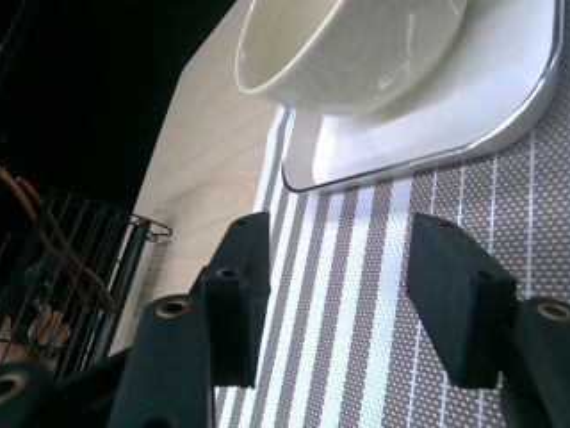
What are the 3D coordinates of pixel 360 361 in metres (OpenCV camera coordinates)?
(0.032, 0.061, 0.160)

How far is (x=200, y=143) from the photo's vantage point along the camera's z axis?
0.492 meters

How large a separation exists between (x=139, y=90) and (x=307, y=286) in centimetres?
126.0

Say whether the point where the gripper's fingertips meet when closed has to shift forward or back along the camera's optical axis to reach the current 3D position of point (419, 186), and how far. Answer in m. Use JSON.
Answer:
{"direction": "forward", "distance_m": 0.052}

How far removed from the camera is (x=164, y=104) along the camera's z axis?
132.1 centimetres

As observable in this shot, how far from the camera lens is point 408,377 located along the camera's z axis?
0.139 metres

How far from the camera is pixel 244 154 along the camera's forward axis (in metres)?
0.350

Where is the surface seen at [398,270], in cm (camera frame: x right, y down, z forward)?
(4.7, 2.3, 15.9)

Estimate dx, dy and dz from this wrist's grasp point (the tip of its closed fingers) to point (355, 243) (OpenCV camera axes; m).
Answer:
(0.020, 0.008, 0.075)

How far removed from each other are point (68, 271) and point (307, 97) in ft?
1.199

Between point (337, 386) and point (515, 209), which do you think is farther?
point (337, 386)

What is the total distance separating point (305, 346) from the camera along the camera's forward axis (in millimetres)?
192

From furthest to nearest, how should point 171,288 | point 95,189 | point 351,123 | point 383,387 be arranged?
1. point 95,189
2. point 171,288
3. point 351,123
4. point 383,387

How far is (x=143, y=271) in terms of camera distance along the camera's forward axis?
1.694 feet

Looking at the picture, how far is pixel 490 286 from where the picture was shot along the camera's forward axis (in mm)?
66

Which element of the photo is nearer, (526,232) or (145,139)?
(526,232)

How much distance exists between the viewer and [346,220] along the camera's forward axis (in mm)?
198

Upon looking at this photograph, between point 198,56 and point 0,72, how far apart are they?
28.72 inches

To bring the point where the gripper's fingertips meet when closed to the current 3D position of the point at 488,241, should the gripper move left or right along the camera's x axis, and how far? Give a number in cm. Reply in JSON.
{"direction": "right", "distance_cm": 5.6}

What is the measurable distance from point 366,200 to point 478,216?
0.205 feet

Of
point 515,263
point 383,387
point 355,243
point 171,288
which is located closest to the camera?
point 515,263

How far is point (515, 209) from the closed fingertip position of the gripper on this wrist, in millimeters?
65

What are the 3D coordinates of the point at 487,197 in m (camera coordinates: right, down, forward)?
(0.073, -0.006, 0.136)

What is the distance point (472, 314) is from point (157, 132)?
1351mm

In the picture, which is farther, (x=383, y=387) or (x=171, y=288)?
(x=171, y=288)

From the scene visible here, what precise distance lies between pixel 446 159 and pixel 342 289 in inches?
3.02

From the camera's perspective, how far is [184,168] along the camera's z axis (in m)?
0.520
